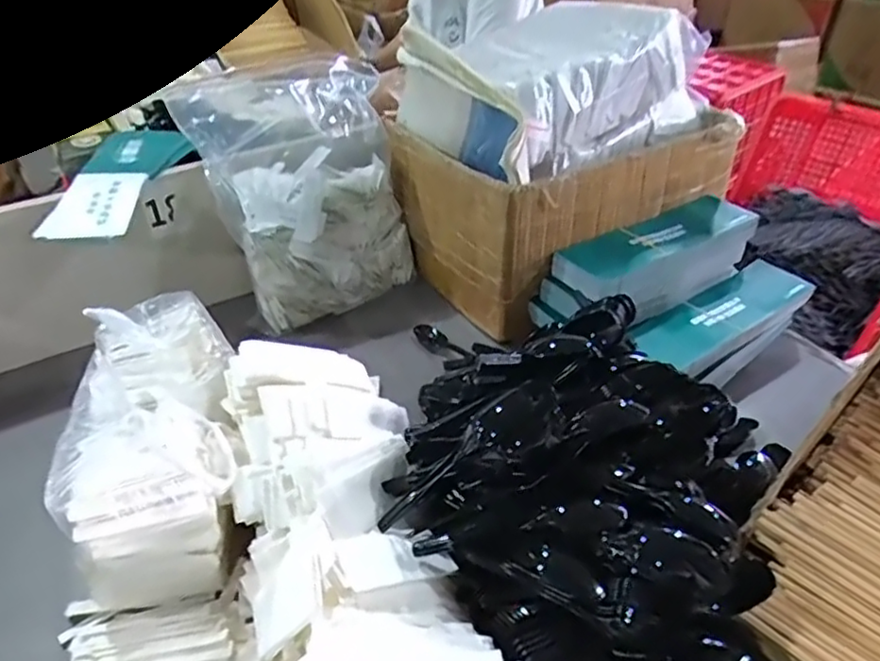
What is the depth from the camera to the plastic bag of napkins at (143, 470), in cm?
57.9
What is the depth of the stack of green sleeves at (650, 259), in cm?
81.9
